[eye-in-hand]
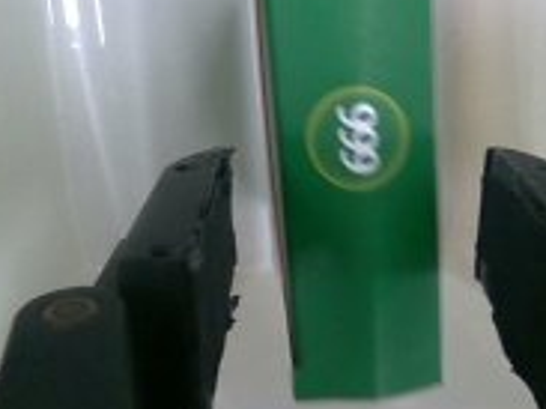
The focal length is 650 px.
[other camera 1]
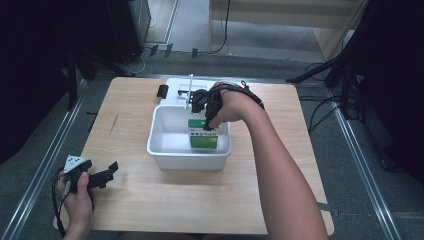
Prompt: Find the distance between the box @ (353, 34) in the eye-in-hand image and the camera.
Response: approx. 9.8 cm

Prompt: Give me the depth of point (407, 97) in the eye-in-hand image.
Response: approx. 10.0 cm

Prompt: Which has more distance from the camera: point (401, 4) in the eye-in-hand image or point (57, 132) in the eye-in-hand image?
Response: point (57, 132) in the eye-in-hand image

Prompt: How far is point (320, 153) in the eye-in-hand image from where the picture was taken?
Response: approx. 10.3 cm

